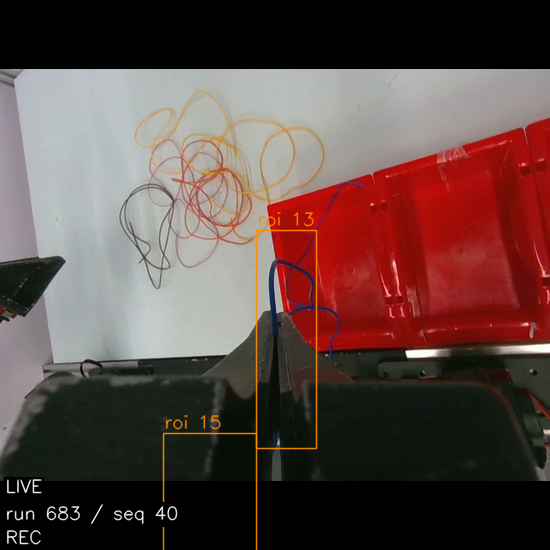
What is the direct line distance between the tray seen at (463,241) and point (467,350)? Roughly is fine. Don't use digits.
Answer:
twelve centimetres
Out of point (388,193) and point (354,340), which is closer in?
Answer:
point (388,193)
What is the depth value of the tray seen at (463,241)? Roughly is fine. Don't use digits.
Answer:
thirty-five centimetres
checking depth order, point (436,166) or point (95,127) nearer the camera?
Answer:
point (436,166)
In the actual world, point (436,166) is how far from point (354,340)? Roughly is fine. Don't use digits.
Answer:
twenty centimetres
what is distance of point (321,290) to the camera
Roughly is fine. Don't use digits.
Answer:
forty-three centimetres
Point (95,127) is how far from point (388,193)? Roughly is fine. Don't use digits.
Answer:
sixty-one centimetres
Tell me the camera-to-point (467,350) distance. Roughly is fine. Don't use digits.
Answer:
thirty-six centimetres
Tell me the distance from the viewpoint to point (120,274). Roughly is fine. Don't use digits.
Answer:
sixty-four centimetres
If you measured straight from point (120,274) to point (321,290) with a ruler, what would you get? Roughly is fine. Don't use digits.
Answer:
forty-two centimetres
